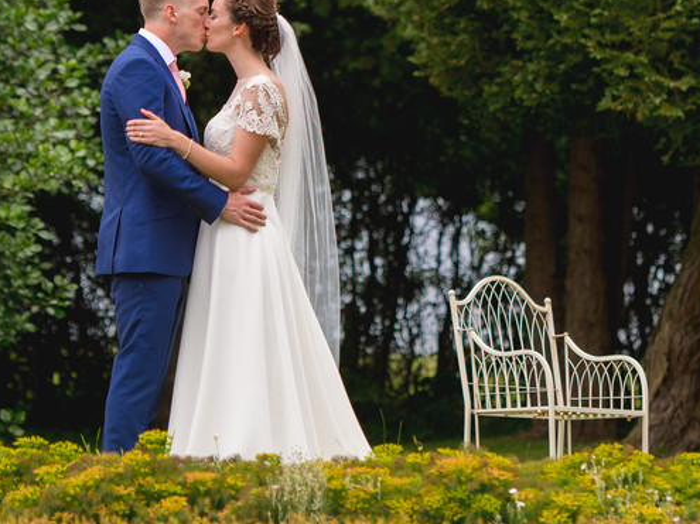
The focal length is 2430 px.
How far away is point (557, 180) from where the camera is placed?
82.8 ft

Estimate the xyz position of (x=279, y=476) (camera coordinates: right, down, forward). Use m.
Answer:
(-0.22, 0.68, 7.73)

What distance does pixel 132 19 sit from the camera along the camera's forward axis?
64.6 ft

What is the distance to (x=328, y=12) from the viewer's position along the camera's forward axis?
68.8 ft

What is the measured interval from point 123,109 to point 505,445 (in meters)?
11.2

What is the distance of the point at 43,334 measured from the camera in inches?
963

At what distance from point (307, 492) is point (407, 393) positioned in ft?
61.0

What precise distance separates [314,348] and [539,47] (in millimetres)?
7774

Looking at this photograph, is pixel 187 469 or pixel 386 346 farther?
pixel 386 346

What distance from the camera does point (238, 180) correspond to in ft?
32.1

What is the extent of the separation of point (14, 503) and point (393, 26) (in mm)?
13511

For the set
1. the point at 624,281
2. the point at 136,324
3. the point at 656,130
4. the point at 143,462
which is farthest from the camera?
the point at 624,281

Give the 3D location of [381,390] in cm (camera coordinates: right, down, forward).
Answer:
(32, 134, 2536)

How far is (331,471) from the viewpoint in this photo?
25.1 feet

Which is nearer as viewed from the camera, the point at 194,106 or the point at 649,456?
the point at 649,456

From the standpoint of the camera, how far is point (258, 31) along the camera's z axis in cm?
1003

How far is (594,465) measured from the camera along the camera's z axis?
8.60 meters

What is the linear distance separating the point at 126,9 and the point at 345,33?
9.61ft

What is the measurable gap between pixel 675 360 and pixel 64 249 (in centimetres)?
761

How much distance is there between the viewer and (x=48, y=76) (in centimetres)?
1707

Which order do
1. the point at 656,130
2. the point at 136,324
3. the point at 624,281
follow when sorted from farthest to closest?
the point at 624,281 > the point at 656,130 > the point at 136,324

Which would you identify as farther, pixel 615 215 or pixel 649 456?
pixel 615 215

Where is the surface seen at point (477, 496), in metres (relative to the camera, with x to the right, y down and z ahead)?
(0.39, 0.73, 7.52)
